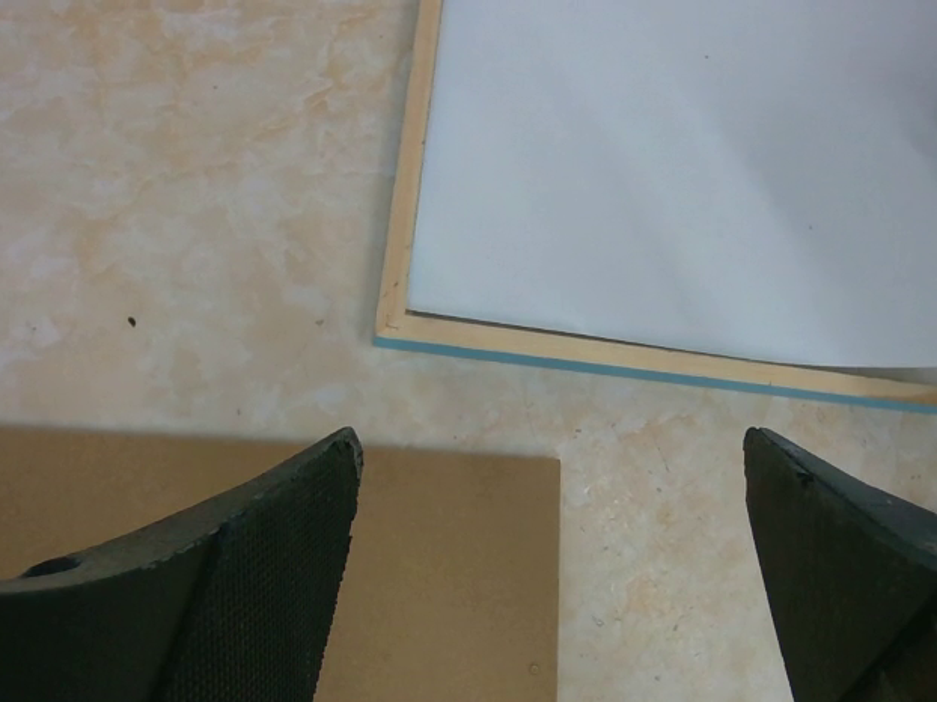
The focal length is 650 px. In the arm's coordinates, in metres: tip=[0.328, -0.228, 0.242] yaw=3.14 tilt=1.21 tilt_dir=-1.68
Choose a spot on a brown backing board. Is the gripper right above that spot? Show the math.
Brown backing board: pixel (21, 496)
Where the gripper would land: (449, 522)
Error right in the image ≈ -0.202 m
Error up in the image ≈ 0.008 m
Image right, in the arm's axes = (cos(yaw), sin(yaw)) = (cos(3.14), sin(3.14)) = (-1.000, 0.002)
Image up, in the arm's axes = (-sin(yaw), cos(yaw)) = (-0.002, -1.000)
Move = error right · image right + error up · image up = -0.202 · (-1.000, 0.002) + 0.008 · (-0.002, -1.000) = (0.202, -0.008) m
New position = tip + move = (0.328, -0.228) + (0.202, -0.008) = (0.530, -0.236) m
Length of the move = √(0.202² + (-0.008)²) = 0.202 m
Lined up (within 0.02 m)? 0.202 ≥ 0.02, so no
